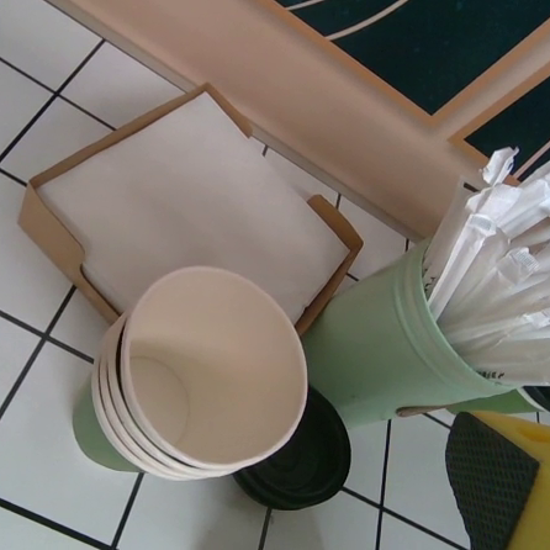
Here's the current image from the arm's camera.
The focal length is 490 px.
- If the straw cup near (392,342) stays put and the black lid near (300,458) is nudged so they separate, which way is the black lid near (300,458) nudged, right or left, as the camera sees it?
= left
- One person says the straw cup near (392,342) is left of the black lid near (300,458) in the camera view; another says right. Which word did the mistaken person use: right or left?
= left
